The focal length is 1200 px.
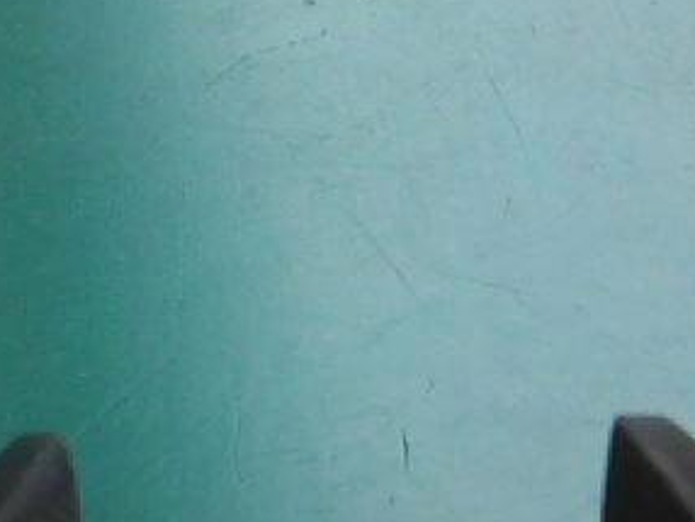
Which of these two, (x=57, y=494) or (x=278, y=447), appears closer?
(x=57, y=494)

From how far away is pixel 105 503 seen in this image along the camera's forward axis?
257 mm

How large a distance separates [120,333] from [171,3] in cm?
10.7

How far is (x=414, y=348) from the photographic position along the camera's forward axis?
27.6 cm

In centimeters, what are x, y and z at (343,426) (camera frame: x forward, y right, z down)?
(26.6, -0.1, 3.6)

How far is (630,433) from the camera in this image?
114mm

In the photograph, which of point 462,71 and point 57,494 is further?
point 462,71

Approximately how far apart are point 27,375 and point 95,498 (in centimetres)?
3.5

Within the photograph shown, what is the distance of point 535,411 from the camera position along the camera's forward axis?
0.875 feet

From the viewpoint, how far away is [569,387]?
270 mm

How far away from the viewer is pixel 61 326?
0.922 ft

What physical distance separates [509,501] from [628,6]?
15.1cm

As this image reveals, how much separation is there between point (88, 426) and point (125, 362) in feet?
0.055

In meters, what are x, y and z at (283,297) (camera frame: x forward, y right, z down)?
(0.284, -0.015, 0.009)

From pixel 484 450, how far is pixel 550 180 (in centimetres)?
7.5

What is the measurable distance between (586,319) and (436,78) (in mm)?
81

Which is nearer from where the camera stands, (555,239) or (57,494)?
(57,494)

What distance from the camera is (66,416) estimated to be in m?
0.269

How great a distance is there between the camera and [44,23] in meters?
0.334

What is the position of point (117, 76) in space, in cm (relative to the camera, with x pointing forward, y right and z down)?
(32.3, -6.2, -5.0)

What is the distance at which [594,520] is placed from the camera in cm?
25.3
